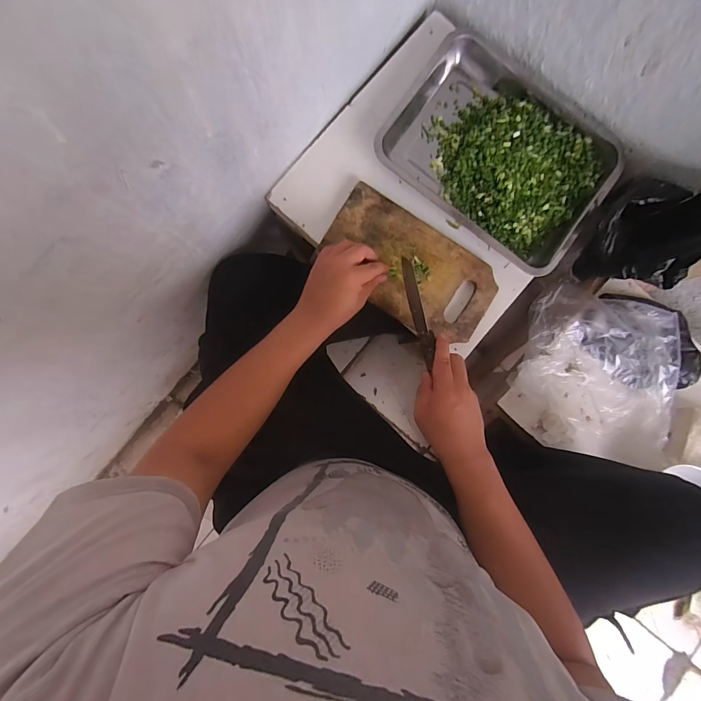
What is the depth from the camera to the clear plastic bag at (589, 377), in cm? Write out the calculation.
Edges: (510, 380), (671, 425)
Real size across the line of sight ~ 31.0 cm
Size in the image = sqrt((671 - 510)**2 + (425 - 380)**2) = 167 px
Focal length ~ 360 px
Depth = focal length * real size / size in the image = 360 * 31.0 / 167 = 66.8 cm
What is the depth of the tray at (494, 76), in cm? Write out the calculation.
Edges: (410, 89), (587, 215)
Real size across the line of sight ~ 34.6 cm
Size in the image = sqrt((587 - 410)**2 + (215 - 89)**2) = 217 px
Depth = focal length * real size / size in the image = 360 * 34.6 / 217 = 57.4 cm
